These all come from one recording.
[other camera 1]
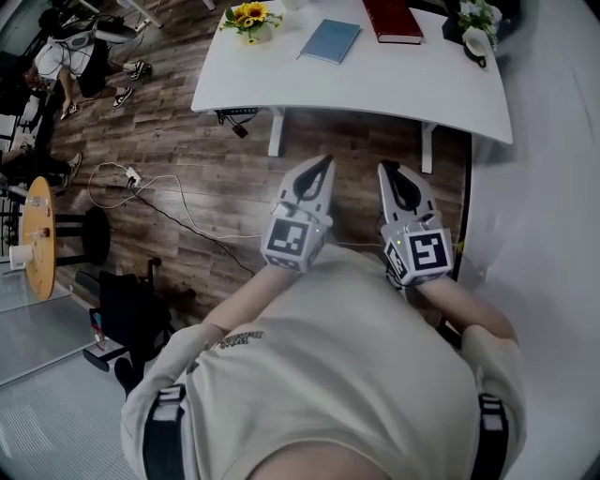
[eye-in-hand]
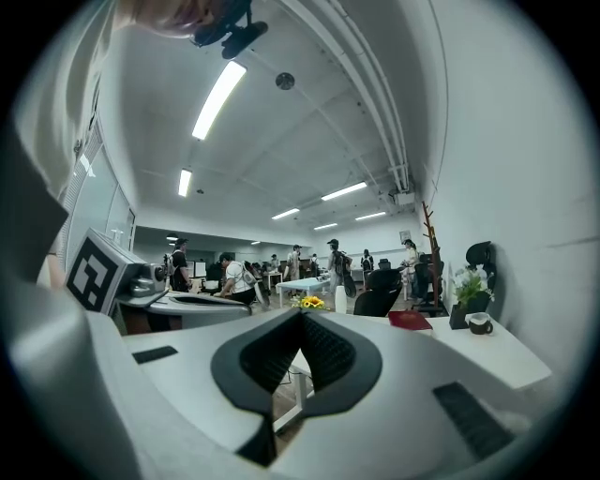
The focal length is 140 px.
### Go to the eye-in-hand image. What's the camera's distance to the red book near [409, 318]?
Maybe 54 centimeters.

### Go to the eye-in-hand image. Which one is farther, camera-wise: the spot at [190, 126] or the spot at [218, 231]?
That would be the spot at [218, 231].

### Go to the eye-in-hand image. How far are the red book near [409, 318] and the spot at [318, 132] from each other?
332 centimeters

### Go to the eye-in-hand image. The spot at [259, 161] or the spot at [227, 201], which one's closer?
The spot at [259, 161] is closest.

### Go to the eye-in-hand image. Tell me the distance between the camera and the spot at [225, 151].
About 286 centimeters.

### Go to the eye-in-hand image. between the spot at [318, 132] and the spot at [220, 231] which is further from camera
The spot at [220, 231] sits farther back.

